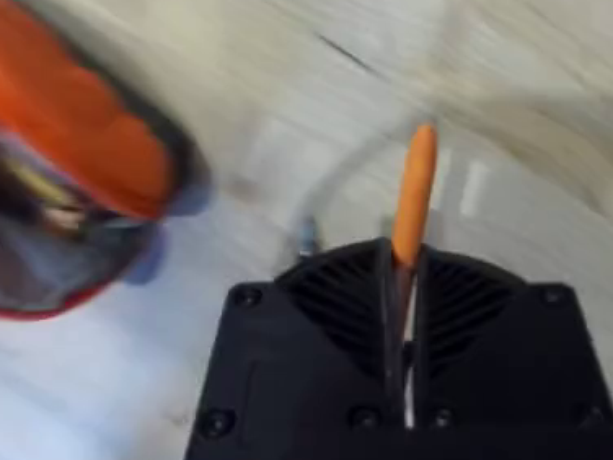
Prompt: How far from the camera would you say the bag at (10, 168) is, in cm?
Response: Roughly 30.3 cm

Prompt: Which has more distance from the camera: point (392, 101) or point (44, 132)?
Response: Point (392, 101)

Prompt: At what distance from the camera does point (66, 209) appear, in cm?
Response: Roughly 29.9 cm

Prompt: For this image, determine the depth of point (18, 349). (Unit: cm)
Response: Roughly 34.9 cm

